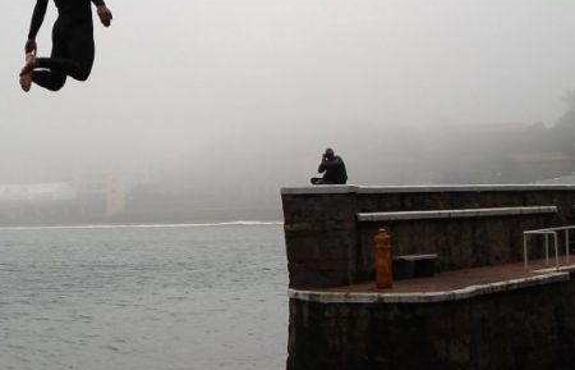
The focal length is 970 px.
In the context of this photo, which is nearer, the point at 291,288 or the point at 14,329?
the point at 291,288

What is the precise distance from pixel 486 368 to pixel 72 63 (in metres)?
11.3

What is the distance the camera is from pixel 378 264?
16.4 metres

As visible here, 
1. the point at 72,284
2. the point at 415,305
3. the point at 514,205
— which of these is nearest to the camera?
the point at 415,305

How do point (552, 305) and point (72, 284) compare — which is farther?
point (72, 284)

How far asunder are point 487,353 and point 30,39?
1127 centimetres

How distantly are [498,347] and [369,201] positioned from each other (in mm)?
3471

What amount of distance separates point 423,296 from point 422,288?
113 centimetres

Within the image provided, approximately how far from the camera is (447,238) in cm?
2038

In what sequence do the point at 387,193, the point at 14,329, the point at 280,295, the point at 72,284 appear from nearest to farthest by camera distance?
1. the point at 387,193
2. the point at 14,329
3. the point at 280,295
4. the point at 72,284

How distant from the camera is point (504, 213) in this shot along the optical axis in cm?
2224

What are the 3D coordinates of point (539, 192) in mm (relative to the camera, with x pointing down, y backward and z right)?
(183, -24244, 6204)

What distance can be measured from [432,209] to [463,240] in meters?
1.45

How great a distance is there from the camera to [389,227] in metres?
18.5

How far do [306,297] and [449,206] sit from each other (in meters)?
5.29

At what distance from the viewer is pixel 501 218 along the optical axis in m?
22.5

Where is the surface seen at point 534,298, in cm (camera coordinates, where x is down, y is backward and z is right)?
(214, -1865, 466)

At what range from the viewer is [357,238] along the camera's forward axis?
58.2ft

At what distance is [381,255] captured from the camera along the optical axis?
16.5 m

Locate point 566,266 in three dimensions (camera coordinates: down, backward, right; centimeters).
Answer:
(172, -2089, 589)

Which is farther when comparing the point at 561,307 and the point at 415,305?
the point at 561,307

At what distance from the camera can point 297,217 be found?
678 inches

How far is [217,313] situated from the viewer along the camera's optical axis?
47.7 m
